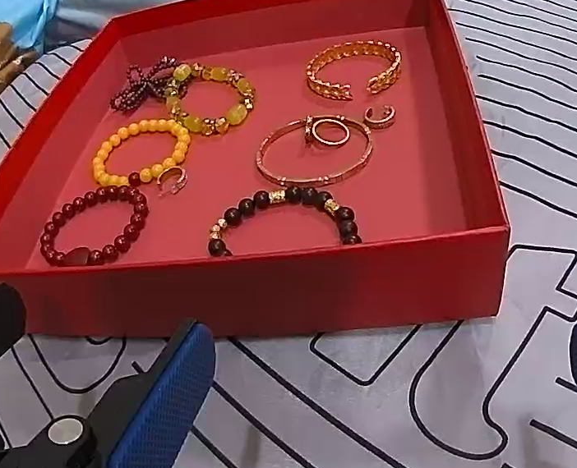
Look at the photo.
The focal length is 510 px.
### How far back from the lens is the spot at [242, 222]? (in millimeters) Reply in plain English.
From where the picture was taken, the spot at [242, 222] is about 240 millimeters away.

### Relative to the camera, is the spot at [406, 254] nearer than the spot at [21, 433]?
yep

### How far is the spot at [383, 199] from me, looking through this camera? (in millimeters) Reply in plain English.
The spot at [383, 199] is at a depth of 229 millimeters.

